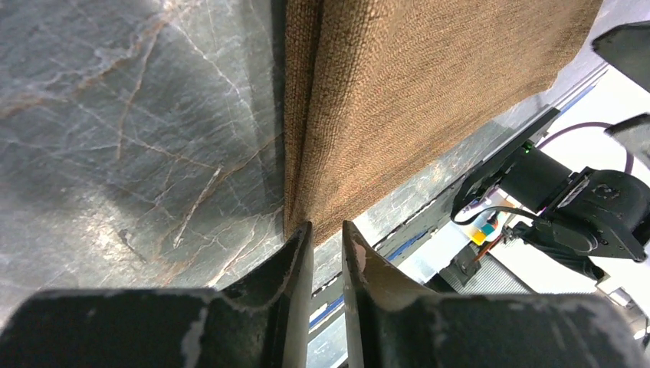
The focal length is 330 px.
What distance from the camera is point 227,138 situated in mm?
94

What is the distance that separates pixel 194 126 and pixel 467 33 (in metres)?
0.118

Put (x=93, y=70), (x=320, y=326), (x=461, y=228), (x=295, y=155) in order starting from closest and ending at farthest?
(x=93, y=70)
(x=295, y=155)
(x=320, y=326)
(x=461, y=228)

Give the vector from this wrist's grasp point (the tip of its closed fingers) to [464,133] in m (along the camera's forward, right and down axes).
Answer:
(0.076, 0.093, -0.054)

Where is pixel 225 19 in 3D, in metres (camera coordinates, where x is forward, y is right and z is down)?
(0.071, -0.023, -0.036)

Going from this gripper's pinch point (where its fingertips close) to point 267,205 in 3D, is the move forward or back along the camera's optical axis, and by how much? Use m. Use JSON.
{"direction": "back", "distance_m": 0.020}

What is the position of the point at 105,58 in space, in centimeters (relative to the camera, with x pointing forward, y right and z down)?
(6.1, -4.2, -2.3)

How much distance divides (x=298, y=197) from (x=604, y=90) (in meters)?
0.659

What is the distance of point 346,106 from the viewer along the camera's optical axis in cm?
10.6

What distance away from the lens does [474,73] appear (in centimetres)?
17.1

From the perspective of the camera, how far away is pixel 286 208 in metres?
0.136

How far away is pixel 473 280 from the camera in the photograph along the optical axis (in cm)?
409.8

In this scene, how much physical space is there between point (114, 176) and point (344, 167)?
0.284ft

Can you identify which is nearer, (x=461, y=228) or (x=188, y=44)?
(x=188, y=44)

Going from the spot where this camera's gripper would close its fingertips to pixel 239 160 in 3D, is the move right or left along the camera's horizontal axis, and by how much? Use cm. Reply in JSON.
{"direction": "left", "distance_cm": 2.6}

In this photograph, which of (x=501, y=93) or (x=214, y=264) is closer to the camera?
(x=214, y=264)

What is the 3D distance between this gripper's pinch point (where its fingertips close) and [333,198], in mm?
14

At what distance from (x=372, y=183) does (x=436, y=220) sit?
0.711 ft

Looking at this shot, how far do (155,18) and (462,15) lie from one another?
0.111 meters

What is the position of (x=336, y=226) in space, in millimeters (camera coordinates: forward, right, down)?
(181, 3, 23)

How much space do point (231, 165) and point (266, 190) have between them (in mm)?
24

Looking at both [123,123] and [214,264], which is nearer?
[123,123]

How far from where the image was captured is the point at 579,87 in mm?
452

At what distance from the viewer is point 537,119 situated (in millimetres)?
399

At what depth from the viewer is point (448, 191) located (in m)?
0.328

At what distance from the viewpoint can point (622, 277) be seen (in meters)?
0.338

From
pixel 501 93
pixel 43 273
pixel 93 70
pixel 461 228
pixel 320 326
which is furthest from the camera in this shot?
pixel 461 228
